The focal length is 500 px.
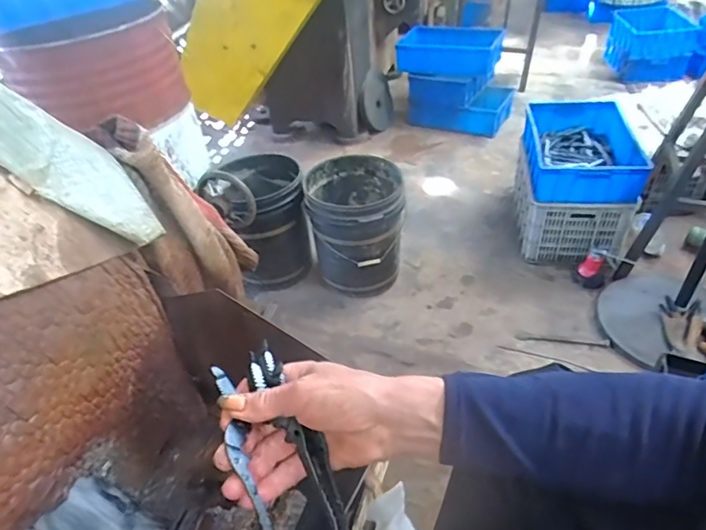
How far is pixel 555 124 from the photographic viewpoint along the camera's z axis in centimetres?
210.4

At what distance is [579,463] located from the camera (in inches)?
13.56

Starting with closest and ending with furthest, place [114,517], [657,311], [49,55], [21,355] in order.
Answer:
[21,355], [114,517], [49,55], [657,311]

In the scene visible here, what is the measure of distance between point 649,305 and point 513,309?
44.7 cm

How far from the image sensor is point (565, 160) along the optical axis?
82.16 inches

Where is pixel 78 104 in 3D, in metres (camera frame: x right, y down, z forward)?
(-0.895, -0.522, 1.612)

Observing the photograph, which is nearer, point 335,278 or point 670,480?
point 670,480

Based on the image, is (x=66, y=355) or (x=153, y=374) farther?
(x=153, y=374)

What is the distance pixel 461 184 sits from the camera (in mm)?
2588

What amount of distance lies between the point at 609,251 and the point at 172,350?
5.870 feet

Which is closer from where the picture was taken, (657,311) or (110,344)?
(110,344)

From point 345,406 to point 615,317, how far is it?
65.40 inches

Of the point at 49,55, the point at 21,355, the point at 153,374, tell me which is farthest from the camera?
the point at 49,55

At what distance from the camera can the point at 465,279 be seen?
6.688 feet

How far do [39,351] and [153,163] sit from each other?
0.841 feet

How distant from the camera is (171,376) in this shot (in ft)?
2.06

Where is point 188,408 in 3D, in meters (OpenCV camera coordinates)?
(-0.220, 0.191, 0.659)

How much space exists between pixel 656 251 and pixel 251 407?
2068 mm

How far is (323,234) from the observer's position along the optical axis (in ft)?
5.83

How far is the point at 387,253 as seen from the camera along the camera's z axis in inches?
72.62

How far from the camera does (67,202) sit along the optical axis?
1.648 feet

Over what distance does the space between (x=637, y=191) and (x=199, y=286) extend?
1.59m

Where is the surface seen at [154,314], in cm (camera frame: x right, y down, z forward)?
(-23.9, 5.9, 59.6)
